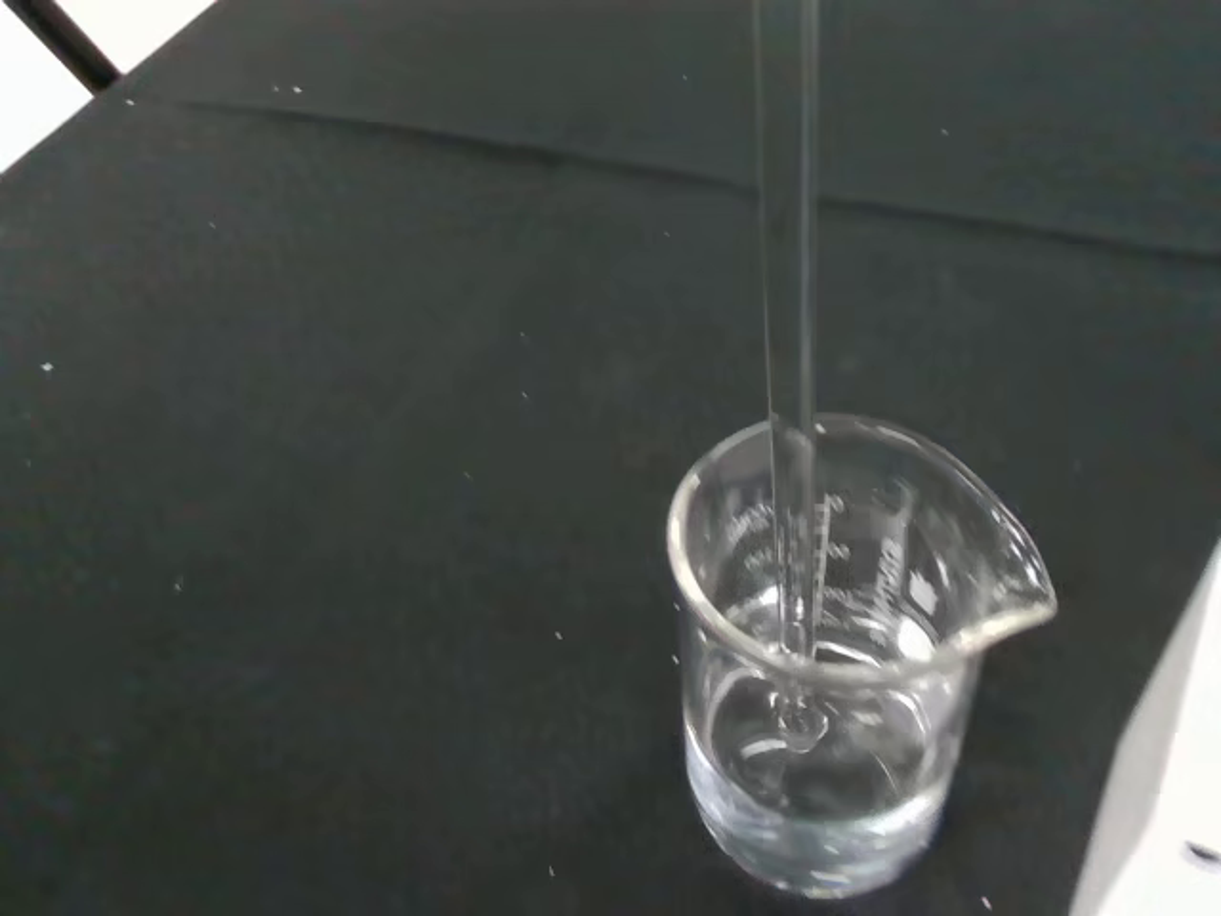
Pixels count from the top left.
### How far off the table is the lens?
0.28 m

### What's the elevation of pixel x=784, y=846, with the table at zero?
0.02 m

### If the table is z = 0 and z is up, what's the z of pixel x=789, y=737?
0.07 m

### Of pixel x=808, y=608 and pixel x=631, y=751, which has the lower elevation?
pixel x=631, y=751

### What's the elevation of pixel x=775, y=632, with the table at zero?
0.03 m

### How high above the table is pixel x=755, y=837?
0.02 m

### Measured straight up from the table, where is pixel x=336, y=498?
0.00 m

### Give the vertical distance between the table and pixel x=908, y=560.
0.06 m

